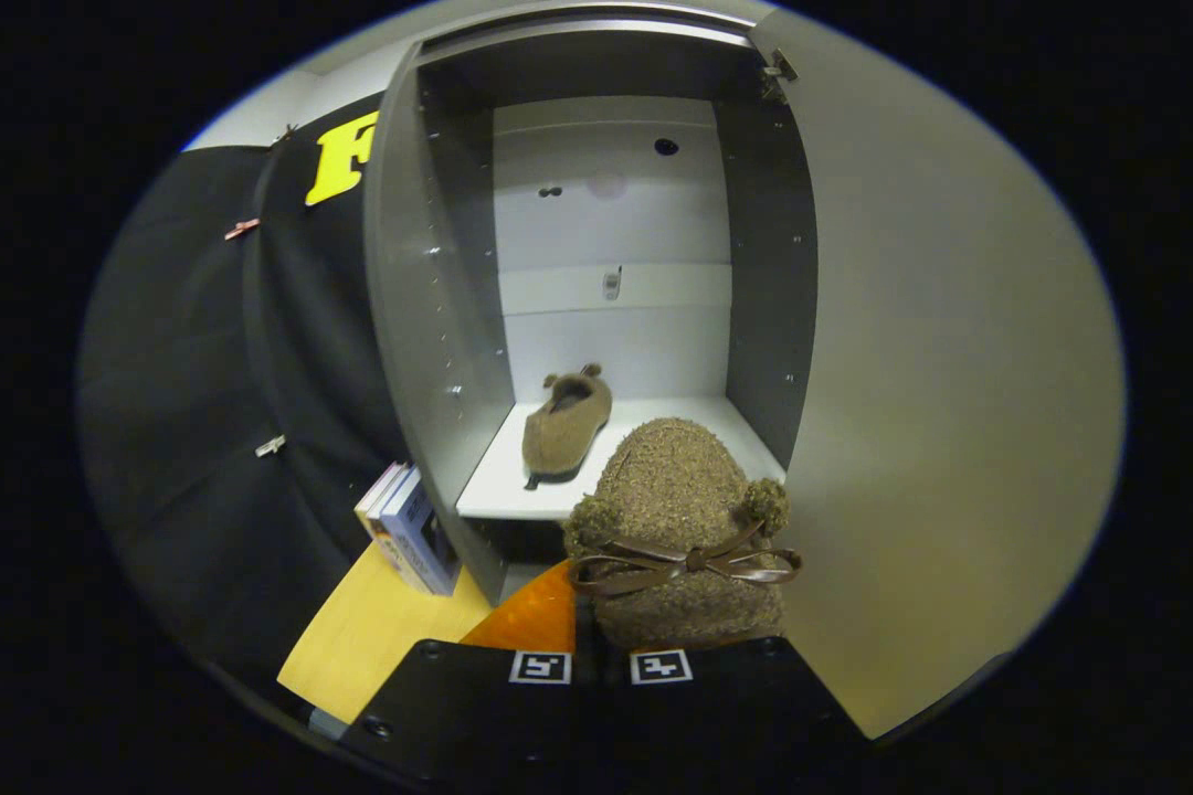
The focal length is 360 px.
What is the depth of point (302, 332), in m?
0.649
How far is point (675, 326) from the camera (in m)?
0.520
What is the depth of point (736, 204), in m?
0.389
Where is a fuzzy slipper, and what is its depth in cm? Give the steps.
Pixel: (565, 423)
Opposite edges: (533, 412), (592, 440)
Span in the image = sqrt((592 - 533)**2 + (440 - 412)**2) = 65 px
Physical span ~ 7.3 cm
Distance = focal length * physical span / span in the image = 360 * 7.3 / 65 = 40.4 cm
